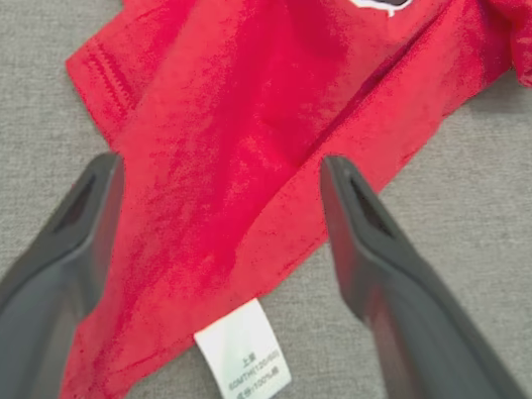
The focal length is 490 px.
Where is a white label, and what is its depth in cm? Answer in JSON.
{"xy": [242, 360], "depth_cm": 16.9}
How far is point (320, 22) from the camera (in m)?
0.194
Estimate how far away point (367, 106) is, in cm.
20.7
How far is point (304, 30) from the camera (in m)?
0.199
